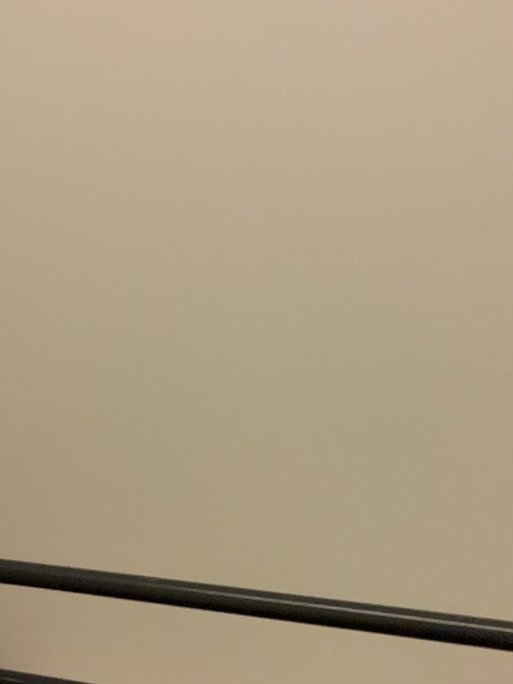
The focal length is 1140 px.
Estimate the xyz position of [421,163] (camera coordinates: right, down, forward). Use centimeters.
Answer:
(34, -37, 242)

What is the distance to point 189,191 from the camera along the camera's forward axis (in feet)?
8.76

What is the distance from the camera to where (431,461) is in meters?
2.60

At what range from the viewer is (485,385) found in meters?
2.50

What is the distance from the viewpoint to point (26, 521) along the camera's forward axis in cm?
316

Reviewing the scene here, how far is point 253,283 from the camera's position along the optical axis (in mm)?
2668

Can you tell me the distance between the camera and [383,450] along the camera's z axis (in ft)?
8.69

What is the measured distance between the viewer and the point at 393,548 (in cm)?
270

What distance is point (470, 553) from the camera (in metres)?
2.62

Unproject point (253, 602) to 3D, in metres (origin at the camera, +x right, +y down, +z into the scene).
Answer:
(0.00, 0.31, 1.35)

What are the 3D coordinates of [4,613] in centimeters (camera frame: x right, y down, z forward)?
(-63, 68, 283)

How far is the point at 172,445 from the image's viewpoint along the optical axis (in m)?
2.89
